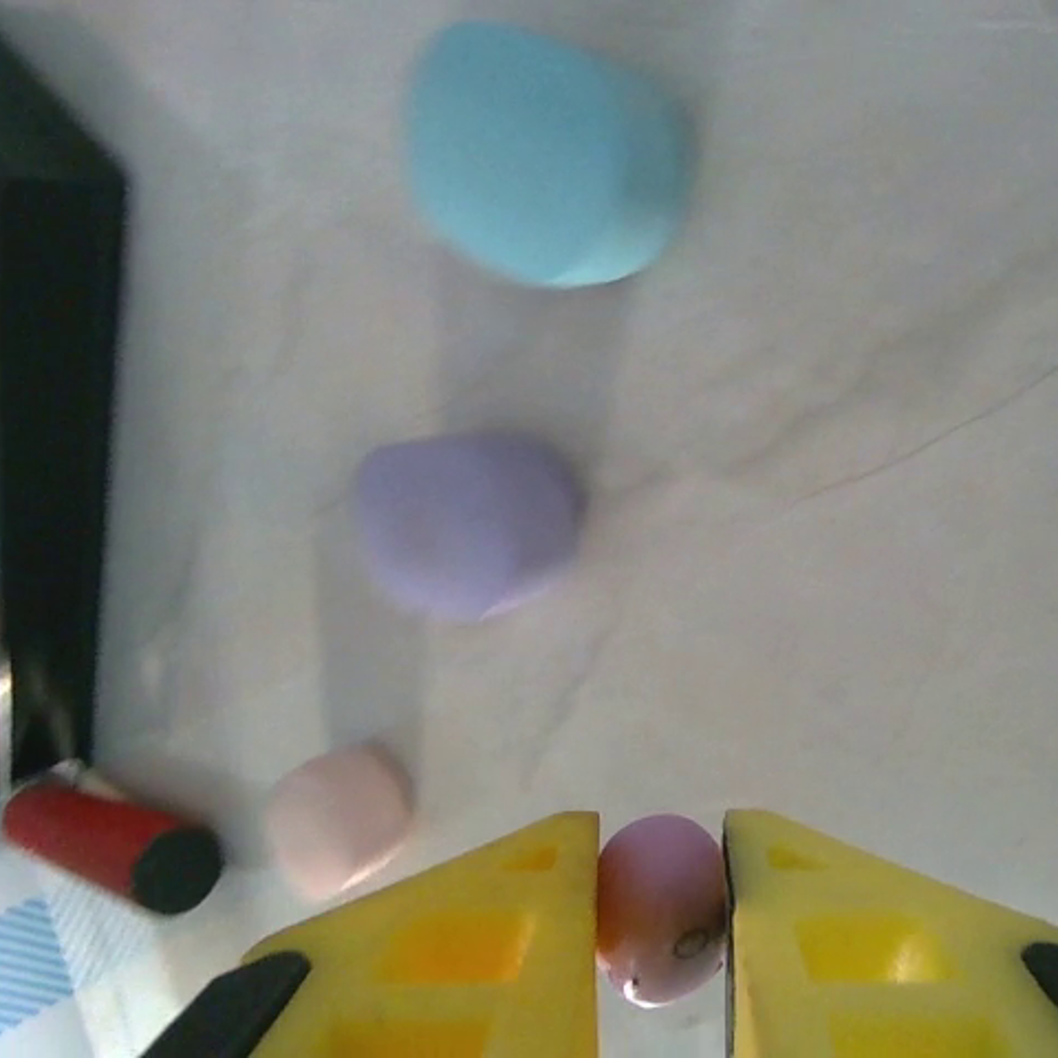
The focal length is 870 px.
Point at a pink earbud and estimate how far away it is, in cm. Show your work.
Position in the image: (660, 907)
Edge pixels: (663, 814), (663, 1003)
Span in pixels = 1003 − 814 = 189 px
Actual span ≈ 1.9 cm
Distance = focal length × actual span ÷ span in pixels = 870 × 1.9 ÷ 189 = 8.7 cm
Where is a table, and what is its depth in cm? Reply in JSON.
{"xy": [1012, 552], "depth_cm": 13.7}
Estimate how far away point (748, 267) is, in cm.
15.7
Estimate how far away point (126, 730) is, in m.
0.441
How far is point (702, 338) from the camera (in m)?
0.166
